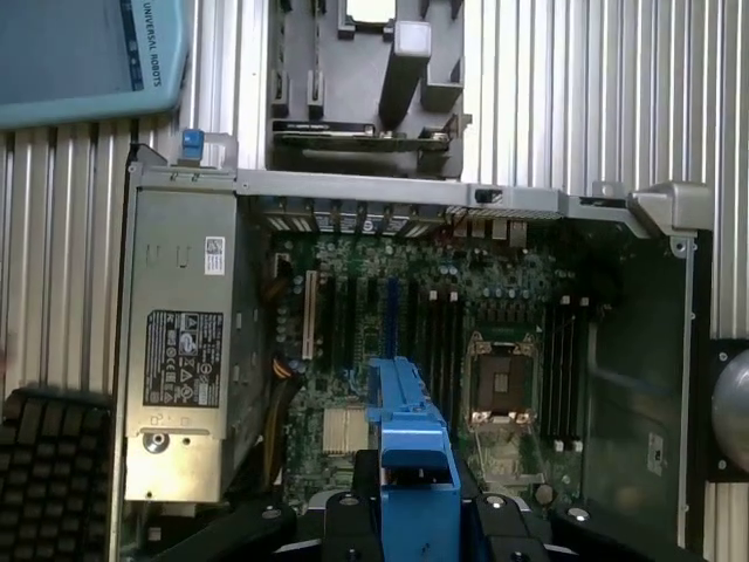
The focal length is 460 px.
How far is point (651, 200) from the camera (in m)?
0.332
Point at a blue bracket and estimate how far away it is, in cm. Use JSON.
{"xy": [419, 502], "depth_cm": 10.3}
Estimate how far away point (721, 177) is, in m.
0.512
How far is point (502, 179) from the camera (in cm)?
49.1
